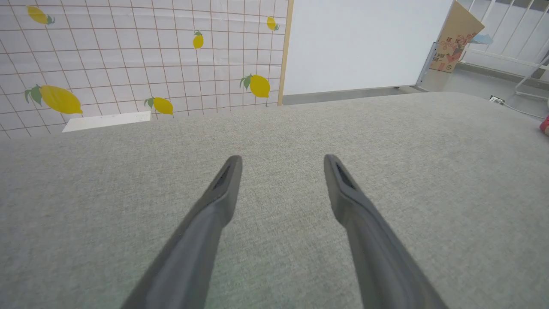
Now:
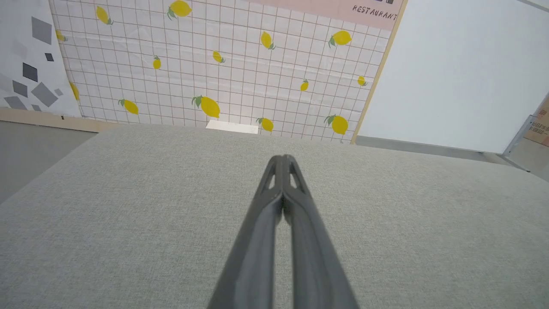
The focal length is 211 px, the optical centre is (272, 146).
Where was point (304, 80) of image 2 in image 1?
[196, 33]
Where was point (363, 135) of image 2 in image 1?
[289, 94]
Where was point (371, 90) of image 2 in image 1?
[286, 35]
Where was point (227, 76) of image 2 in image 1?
[68, 45]
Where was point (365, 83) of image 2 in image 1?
[277, 26]
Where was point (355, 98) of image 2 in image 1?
[269, 48]
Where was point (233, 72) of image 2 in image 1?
[76, 37]
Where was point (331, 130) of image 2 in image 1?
[251, 95]
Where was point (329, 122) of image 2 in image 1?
[246, 86]
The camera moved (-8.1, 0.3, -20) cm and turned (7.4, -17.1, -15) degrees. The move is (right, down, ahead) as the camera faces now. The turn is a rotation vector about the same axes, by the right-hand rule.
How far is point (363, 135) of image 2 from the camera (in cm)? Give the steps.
Same point in image 1: (289, 94)
Lens distortion: small
With the camera's turn undone = (289, 94) rotated by (-7.4, 17.1, 15) degrees = (365, 134)
Shift in x = 365 - 363 = 2 px, too small to triangulate
Depth by eye ≈ 120.9 cm
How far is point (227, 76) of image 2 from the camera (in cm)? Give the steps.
Same point in image 1: (68, 45)
Lens distortion: too large to triangulate
Depth by eye ≈ 86.8 cm
